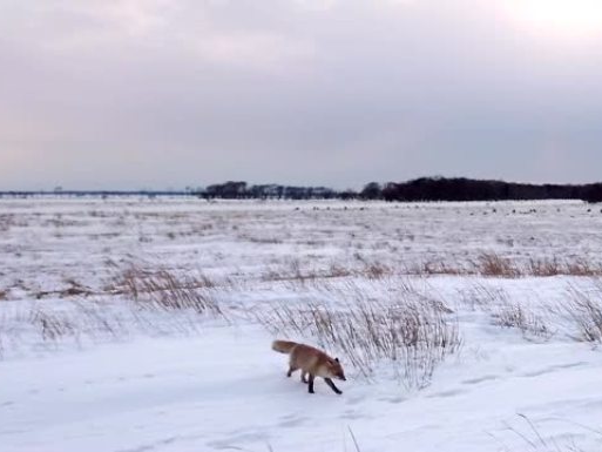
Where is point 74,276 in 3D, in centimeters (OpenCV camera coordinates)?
(-593, 132, 1662)

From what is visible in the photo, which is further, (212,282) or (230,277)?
(230,277)

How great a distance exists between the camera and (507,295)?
943cm

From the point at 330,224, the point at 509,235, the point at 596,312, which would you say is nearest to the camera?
the point at 596,312

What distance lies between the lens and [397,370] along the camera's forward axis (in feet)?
17.6

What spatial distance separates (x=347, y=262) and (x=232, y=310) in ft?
35.8

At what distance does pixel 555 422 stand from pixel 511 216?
51.6 meters

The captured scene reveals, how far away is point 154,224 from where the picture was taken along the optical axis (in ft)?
138

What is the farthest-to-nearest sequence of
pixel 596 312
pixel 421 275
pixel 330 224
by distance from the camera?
pixel 330 224
pixel 421 275
pixel 596 312

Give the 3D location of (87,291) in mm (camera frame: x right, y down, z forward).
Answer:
(-4151, 1278, 12319)

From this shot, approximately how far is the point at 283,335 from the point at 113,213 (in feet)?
185

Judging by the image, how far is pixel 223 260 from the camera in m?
20.8

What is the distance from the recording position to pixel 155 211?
6477 centimetres

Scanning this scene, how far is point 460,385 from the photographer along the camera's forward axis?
5067 millimetres

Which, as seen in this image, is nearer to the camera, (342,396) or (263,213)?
(342,396)

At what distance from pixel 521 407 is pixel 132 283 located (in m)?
8.08

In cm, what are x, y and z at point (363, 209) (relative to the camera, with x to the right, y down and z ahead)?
(718, -189, 7236)

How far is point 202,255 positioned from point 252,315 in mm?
14306

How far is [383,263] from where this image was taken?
1884 centimetres

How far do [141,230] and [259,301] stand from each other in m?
27.6

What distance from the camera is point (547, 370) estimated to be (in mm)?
5350

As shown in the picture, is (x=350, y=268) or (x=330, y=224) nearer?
(x=350, y=268)

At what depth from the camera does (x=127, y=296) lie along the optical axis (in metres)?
9.93
